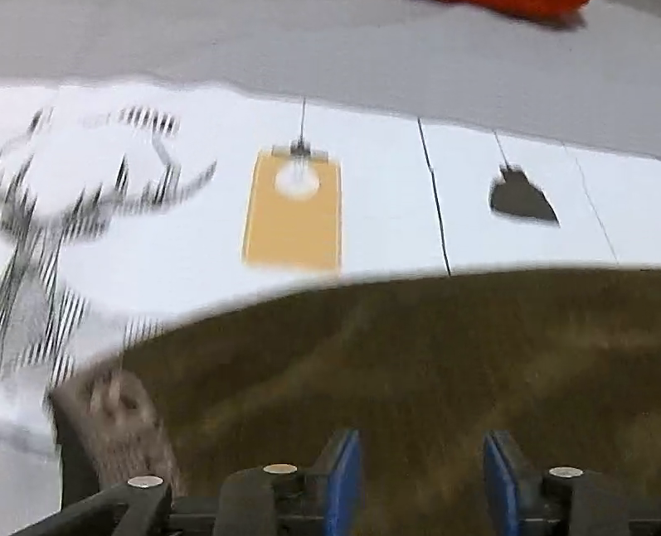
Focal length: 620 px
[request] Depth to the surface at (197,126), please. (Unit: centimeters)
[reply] Approx. 46 cm.
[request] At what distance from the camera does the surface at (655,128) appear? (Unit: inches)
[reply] Approx. 23 in.
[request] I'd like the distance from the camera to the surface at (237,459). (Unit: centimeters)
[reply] Approx. 25 cm.
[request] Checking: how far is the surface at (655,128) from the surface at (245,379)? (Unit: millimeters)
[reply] Approx. 538 mm.
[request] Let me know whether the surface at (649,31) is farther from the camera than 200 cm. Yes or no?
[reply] No.
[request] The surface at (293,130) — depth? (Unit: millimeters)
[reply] Approx. 471 mm.
